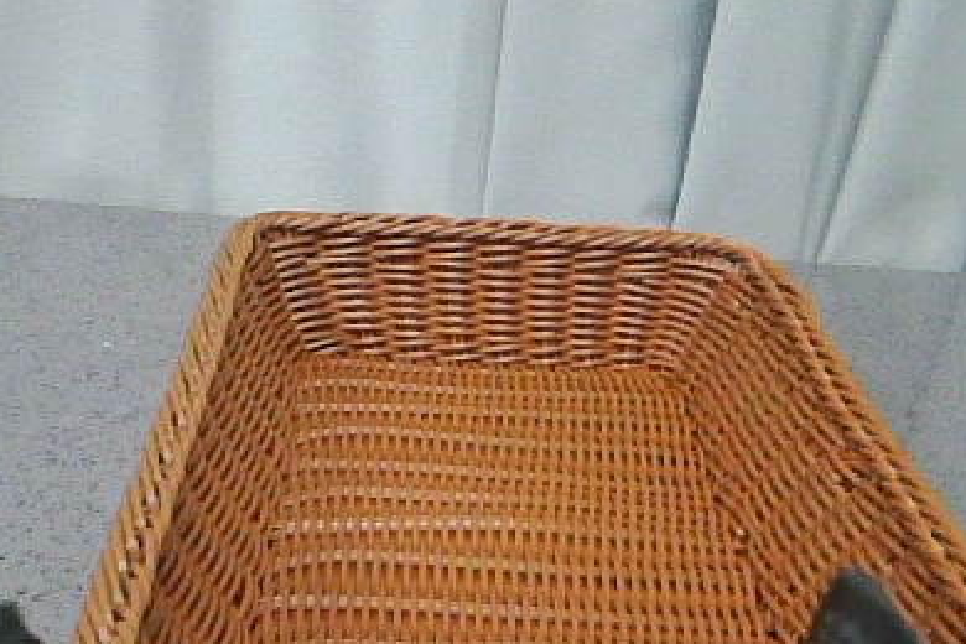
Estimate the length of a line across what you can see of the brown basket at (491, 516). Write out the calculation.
True size ≈ 24.2 cm
Opposite edges: (110, 539), (964, 539)
Size in pixels = 964 - 110 = 854 px
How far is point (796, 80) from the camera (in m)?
0.675
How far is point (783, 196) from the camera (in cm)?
71.5
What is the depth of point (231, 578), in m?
0.375
